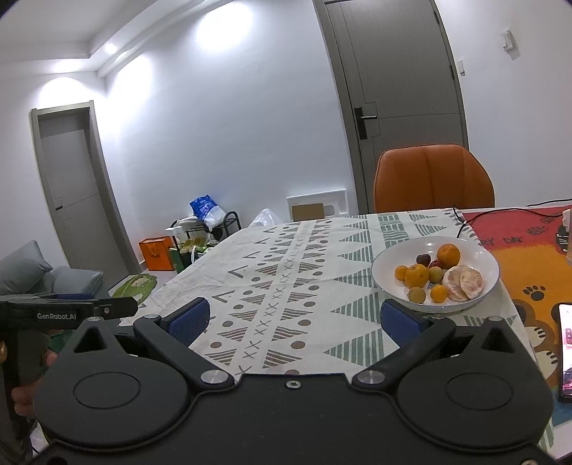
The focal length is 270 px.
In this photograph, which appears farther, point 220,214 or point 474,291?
point 220,214

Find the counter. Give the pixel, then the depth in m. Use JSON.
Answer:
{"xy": [286, 272], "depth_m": 0.528}

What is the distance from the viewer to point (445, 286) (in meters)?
0.334

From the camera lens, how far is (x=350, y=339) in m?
0.319

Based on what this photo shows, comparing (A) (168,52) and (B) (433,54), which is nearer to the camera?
(B) (433,54)

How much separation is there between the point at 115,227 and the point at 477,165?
3.108 m

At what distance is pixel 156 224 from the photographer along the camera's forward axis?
256.8 centimetres

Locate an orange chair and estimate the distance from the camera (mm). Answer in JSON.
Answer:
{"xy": [433, 179], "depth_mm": 893}

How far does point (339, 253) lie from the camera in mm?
551

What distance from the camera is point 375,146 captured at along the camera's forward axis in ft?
5.723

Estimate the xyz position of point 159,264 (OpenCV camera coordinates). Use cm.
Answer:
(-142.3, 30.2, 256.9)

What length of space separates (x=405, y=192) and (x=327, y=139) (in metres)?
1.092

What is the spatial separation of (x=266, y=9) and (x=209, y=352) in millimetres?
2261

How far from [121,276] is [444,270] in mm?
3098

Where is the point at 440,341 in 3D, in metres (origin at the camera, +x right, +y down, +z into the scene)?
(0.046, 0.033, 0.069)

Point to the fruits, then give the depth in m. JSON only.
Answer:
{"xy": [438, 277], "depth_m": 0.363}

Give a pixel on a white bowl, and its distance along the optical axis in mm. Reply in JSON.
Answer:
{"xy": [390, 258], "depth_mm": 437}

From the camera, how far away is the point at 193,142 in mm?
2114

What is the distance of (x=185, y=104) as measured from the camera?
1.994 meters

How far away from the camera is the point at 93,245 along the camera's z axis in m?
2.232

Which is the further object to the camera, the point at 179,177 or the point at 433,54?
the point at 179,177
